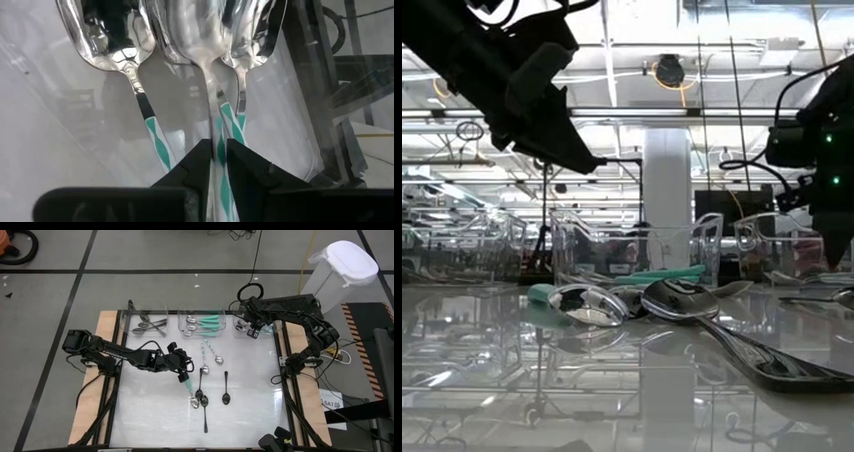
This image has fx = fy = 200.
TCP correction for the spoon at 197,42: 1.2 cm to the left, then 5.3 cm up
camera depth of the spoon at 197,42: 10.5 cm
